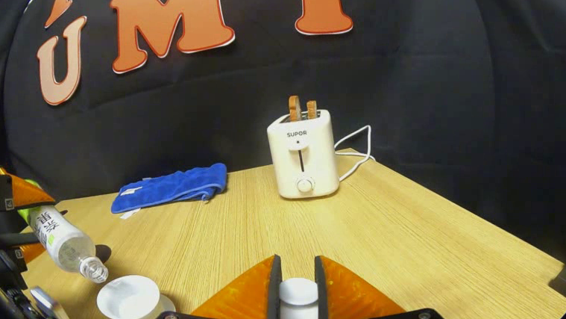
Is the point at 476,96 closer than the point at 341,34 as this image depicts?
Yes

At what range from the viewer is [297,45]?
22.12 inches

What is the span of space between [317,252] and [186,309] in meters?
0.18

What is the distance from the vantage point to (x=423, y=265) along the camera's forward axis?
0.679ft

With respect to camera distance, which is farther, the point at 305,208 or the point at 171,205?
the point at 171,205

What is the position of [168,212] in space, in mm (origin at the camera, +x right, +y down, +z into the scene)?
(-258, 137, 486)

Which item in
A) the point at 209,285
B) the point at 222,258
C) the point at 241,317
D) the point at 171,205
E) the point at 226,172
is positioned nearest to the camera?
the point at 241,317

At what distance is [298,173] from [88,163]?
2.293ft

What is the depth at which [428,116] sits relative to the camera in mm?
545

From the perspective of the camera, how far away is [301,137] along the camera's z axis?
410mm

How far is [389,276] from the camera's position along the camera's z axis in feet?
0.68

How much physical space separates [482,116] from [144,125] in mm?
906

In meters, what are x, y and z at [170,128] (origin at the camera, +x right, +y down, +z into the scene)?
(-0.320, -0.096, 0.620)

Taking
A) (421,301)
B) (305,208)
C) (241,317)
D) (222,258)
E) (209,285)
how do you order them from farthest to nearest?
(305,208)
(222,258)
(209,285)
(421,301)
(241,317)

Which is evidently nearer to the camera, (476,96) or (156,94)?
(476,96)

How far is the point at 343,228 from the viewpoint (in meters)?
0.33

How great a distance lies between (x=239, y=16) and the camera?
515 mm

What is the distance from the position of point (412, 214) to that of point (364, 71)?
473 millimetres

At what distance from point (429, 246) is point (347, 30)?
1.987 feet

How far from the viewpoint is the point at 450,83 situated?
466 mm

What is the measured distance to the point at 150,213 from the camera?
493 mm

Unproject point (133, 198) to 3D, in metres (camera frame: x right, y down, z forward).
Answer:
(-0.402, 0.120, 0.547)

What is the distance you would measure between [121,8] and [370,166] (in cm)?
87.3
